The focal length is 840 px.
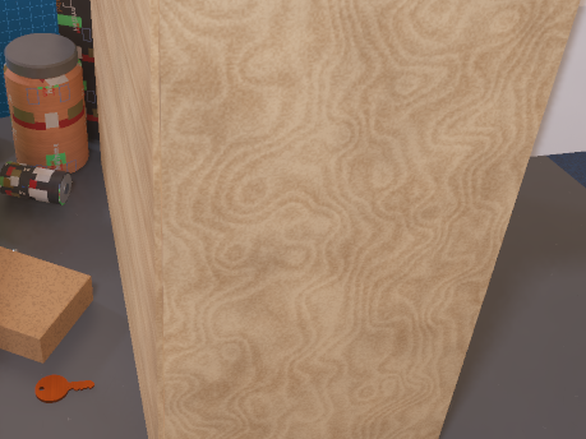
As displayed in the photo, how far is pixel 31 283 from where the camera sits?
70.6 centimetres

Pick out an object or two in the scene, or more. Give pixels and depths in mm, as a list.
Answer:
- box (15,303): 688 mm
- battery (35,183): 812 mm
- key (58,388): 662 mm

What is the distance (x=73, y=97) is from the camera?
0.814 m

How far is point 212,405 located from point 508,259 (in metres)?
0.405

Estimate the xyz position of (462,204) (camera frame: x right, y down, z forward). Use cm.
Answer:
(9.7, -0.8, 47.5)

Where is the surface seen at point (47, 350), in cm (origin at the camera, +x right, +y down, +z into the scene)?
(-19.7, 10.5, 68.2)

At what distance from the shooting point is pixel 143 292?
1.763 feet

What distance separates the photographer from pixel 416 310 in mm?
526

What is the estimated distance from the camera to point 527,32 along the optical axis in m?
0.407

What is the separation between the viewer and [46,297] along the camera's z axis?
2.282ft

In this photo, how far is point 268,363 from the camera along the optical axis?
20.45 inches

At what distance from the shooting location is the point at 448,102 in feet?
1.387
